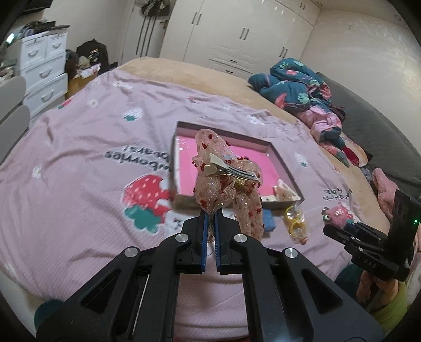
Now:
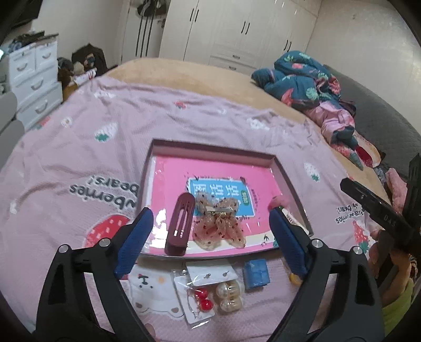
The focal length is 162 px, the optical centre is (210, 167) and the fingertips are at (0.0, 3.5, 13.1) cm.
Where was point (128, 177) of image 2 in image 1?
[159, 148]
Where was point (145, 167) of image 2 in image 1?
[173, 142]
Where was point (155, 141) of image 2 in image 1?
[180, 123]
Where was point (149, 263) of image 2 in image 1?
[182, 210]
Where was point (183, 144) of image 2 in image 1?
[201, 127]
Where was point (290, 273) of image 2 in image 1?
[290, 224]
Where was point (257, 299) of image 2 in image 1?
[266, 242]
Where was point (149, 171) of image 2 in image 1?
[175, 144]
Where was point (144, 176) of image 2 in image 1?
[173, 148]
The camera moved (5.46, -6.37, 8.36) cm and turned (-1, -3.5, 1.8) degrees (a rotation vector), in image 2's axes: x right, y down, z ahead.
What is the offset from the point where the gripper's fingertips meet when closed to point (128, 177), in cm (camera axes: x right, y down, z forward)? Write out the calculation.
In image 1: (159, 148)
Lens distortion: too large to triangulate
Depth by eye ≈ 26.6 cm
Right of the camera ≈ -14.7 cm
Down from the camera ≈ 1.9 cm
From the fingertips = (right, down, depth) - fingertips = (-14.7, 1.9, 26.6) - (0.0, 3.5, 13.1) = (-14.7, -1.6, 13.5) cm
Would closing now pinch that exact spot? no
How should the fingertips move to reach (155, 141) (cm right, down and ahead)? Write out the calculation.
In image 1: (180, 123)
Lens distortion: small
Corrected for the turn = (180, 123) rotated by (1, 3.5, -1.8) degrees = (189, 121)
Parallax in x = 189 - 155 = 34 px
Pixels from centre = 189 - 210 = -21 px
Depth = (focal length × move right - pixels from centre × move ahead) / parallax = (162 × 5.46 - (-21) × 8.36) / 34 = (884.52 - (-175.56)) / 34 = 1060.08 / 34 = 31.2 cm
Right of the camera ≈ -11.0 cm
Down from the camera ≈ -5.3 cm
From the fingertips = (right, down, depth) - fingertips = (-11.0, -5.3, 31.2) - (0.0, 3.5, 13.1) = (-11.0, -8.8, 18.1) cm
Would closing now pinch that exact spot? no
